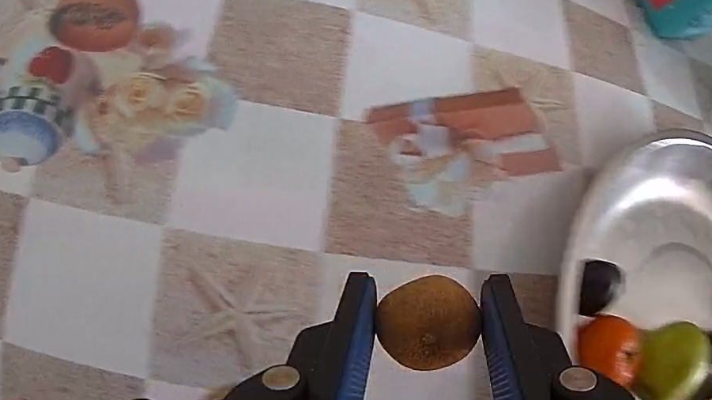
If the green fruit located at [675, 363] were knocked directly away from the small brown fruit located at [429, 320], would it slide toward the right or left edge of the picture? Right
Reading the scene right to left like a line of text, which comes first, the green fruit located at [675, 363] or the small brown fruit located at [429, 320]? The green fruit
